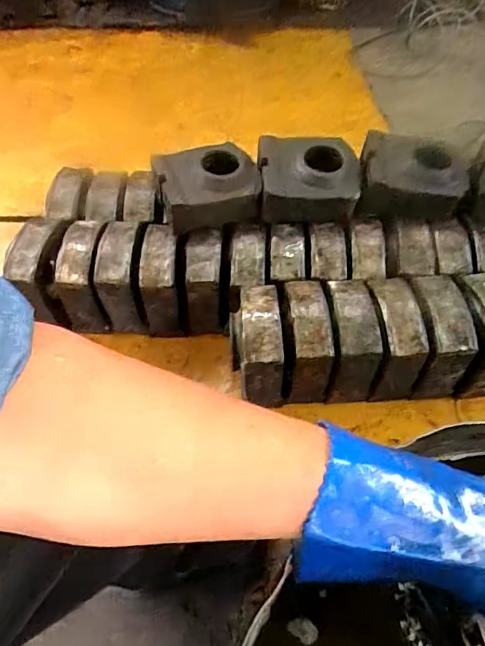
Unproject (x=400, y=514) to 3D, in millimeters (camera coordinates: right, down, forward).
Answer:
(85, 103, 268)

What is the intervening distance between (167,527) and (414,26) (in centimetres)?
190.4

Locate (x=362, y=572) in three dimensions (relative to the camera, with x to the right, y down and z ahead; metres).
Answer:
(0.069, 0.144, 0.287)

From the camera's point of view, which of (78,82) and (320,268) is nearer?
(320,268)

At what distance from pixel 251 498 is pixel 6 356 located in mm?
135

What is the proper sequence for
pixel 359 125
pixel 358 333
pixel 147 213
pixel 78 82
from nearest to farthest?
pixel 358 333 < pixel 147 213 < pixel 359 125 < pixel 78 82

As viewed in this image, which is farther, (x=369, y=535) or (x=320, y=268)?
(x=320, y=268)

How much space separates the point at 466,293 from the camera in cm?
84.0

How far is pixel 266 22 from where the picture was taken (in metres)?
2.066

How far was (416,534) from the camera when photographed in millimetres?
269

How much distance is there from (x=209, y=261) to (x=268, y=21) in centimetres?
164.8

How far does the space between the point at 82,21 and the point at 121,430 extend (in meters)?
2.507

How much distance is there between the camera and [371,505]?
0.876ft

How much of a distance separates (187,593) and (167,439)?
58.5 centimetres

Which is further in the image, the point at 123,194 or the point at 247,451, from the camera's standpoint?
the point at 123,194

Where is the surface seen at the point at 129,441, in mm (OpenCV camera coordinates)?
(-51, 53, 223)

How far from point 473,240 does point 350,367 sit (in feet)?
1.161

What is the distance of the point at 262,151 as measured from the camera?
3.195 feet

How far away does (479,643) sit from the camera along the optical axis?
389 millimetres

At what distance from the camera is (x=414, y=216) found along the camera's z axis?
0.933m

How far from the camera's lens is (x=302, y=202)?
91.1 cm

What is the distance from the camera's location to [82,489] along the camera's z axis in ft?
0.722

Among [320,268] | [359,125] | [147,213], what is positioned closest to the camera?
[320,268]
